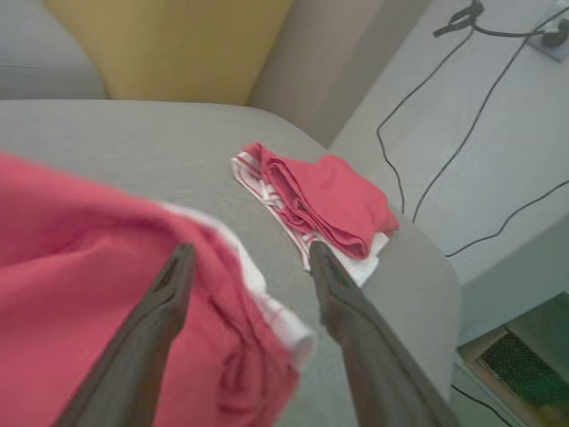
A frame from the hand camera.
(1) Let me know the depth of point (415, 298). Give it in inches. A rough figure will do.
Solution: Looks like 13 in.
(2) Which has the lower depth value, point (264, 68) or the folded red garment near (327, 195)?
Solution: The folded red garment near (327, 195), I think.
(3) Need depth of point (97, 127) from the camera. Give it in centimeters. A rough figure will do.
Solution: Roughly 26 cm.
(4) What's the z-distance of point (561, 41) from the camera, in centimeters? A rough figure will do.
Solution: Estimated at 61 cm.
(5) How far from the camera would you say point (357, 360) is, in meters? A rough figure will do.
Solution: 0.07 m from the camera.
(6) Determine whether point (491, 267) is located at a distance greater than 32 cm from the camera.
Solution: Yep
